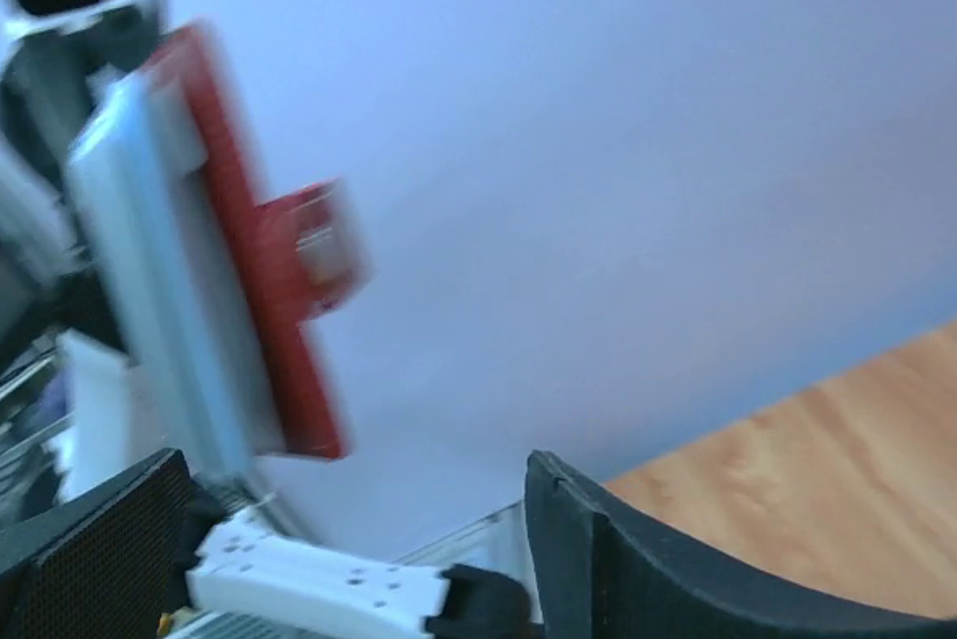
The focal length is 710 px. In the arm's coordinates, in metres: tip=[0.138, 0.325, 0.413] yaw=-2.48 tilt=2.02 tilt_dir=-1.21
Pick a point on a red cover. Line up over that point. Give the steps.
Red cover: at (262, 231)
Where the gripper would land: below the image
Gap right in the image ≈ 0.005 m
Gap up in the image ≈ 0.026 m
Image right, in the arm's axes = (cos(yaw), sin(yaw)) = (cos(-2.48), sin(-2.48)) = (-0.789, -0.614)
Image up, in the arm's axes = (-sin(yaw), cos(yaw)) = (0.614, -0.789)
Move = gap right × image right + gap up × image up = 0.005 × (-0.789, -0.614) + 0.026 × (0.614, -0.789) = (0.012, -0.024) m
Target = tip + move = (0.138, 0.325) + (0.012, -0.024) = (0.150, 0.301) m
Length of the move = √(0.012² + (-0.024)²) = 0.027 m
Lined up before the move (within 0.02 m)? 0.027 ≥ 0.02, so no
